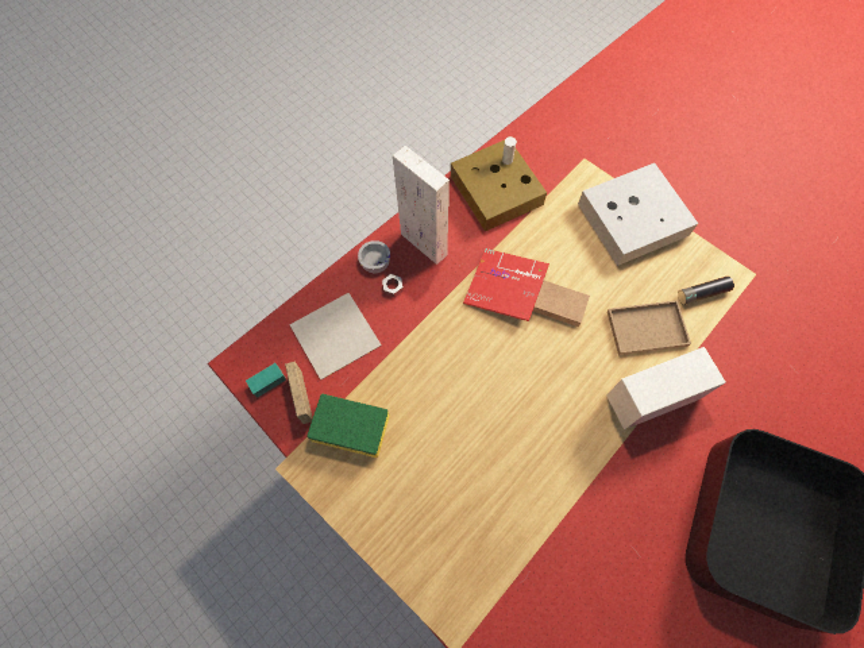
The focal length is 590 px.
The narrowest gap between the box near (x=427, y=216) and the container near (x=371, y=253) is 3.3 centimetres.
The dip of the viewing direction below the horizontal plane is 67°.
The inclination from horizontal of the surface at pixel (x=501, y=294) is 10°.
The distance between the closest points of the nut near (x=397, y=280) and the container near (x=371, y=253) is 1.5 centimetres.
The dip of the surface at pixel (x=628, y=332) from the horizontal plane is 0°.
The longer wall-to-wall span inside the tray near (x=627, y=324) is 8.9 centimetres.
